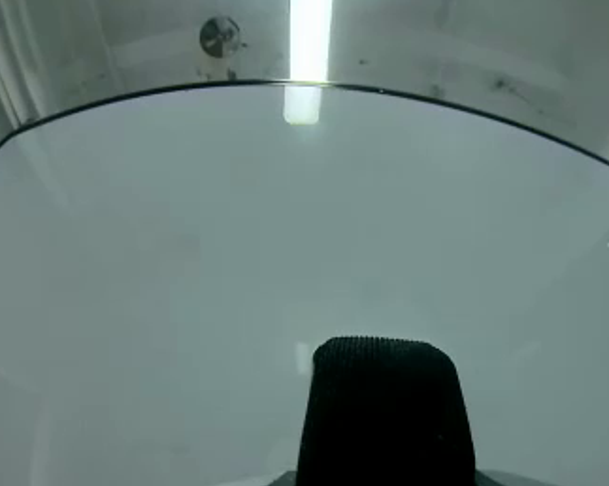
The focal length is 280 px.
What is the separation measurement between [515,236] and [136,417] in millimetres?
263

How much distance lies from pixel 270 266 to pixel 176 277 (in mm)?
53

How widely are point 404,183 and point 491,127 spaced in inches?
9.90

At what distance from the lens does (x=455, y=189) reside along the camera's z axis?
22.0 centimetres

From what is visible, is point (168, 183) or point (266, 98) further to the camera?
point (266, 98)

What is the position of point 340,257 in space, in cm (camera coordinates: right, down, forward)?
(2.0, 0.8, 16.4)

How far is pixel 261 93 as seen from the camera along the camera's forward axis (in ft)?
1.196

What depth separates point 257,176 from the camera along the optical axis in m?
0.223

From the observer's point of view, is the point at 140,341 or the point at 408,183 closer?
the point at 140,341

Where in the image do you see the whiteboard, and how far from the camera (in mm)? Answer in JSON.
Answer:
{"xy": [251, 272], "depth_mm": 159}

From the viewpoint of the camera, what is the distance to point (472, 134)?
0.316 metres

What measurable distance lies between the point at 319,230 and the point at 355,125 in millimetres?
168

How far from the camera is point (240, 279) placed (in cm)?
15.5

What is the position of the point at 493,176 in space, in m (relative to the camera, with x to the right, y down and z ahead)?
(0.175, -0.076, 0.245)

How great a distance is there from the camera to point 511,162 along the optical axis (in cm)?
27.5

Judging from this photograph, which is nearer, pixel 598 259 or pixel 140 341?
pixel 140 341

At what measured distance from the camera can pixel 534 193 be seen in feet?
0.766

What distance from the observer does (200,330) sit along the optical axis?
13.8 cm
